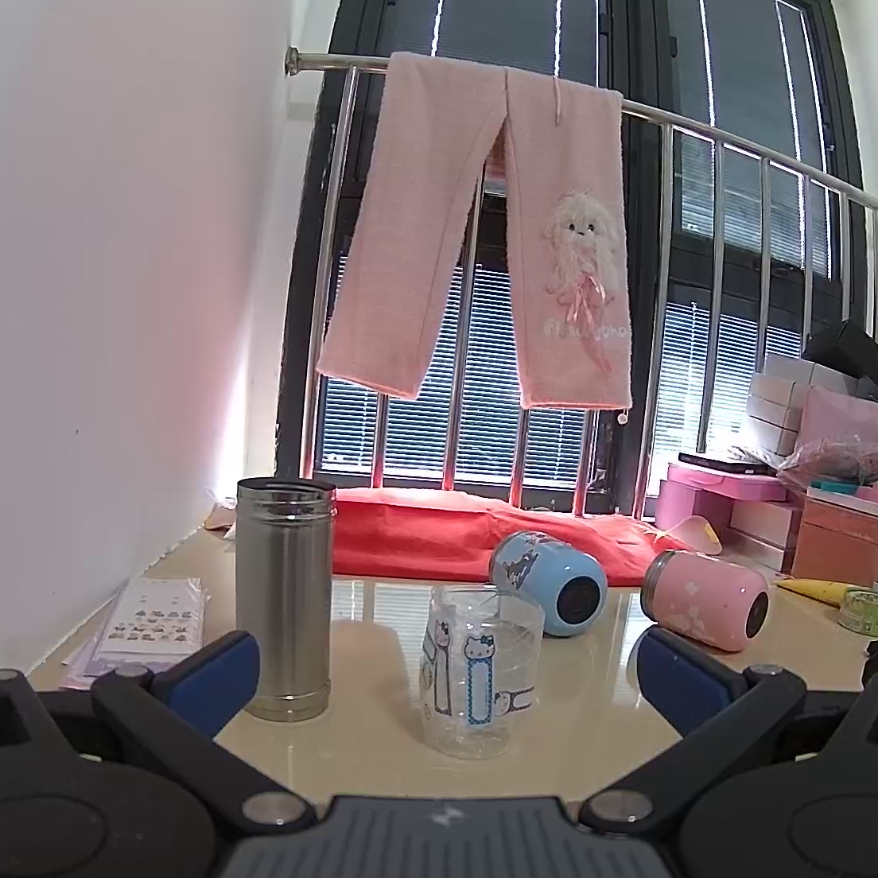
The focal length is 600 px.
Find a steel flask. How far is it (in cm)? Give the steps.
Position in the image: (284, 596)
Endpoints: (235, 599), (331, 600)
Size in the image = sqrt((331 - 235)**2 + (600 - 599)**2) = 96 px
Actual size ~ 6.0 cm
Distance from the camera = focal length * actual size / size in the image = 600 * 6.0 / 96 = 37.5 cm
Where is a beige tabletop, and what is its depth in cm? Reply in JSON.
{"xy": [580, 722], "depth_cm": 38.4}
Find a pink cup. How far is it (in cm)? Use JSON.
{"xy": [705, 607], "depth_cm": 51.1}
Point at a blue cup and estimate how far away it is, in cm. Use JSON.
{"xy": [549, 584], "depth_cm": 52.0}
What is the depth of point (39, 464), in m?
0.36
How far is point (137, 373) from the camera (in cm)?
54.1
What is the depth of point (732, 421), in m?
1.18
